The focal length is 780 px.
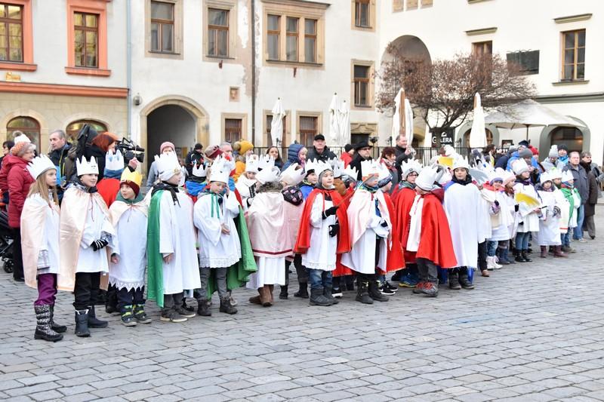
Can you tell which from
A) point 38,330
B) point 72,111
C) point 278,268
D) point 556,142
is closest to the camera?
point 38,330

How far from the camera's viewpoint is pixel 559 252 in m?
13.8

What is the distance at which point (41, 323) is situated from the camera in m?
7.32

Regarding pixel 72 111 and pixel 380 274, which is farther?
pixel 72 111

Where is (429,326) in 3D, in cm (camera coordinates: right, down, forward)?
(134, 131, 812)

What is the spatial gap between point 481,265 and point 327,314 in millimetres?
3757

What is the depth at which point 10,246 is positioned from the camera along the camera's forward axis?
11.4 m

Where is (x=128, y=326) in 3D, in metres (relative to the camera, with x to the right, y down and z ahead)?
(-1.78, 1.29, 7.94)

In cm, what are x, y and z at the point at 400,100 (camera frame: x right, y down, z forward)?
(247, -252, 1944)

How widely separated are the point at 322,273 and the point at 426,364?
288cm

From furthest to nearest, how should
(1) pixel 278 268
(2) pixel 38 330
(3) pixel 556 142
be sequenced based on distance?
1. (3) pixel 556 142
2. (1) pixel 278 268
3. (2) pixel 38 330

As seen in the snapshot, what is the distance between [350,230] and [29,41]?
19.5m

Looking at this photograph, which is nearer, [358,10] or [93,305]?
[93,305]

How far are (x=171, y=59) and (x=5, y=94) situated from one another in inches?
244

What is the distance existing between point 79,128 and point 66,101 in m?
1.05

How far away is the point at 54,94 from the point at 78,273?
799 inches

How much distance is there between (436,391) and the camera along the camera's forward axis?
584 cm

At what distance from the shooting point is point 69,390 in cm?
577

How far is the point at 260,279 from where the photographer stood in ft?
29.6

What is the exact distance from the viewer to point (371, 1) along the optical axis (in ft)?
115

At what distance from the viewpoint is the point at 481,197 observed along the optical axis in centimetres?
1095

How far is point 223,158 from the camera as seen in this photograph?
9.09 m

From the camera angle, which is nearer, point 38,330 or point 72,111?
point 38,330
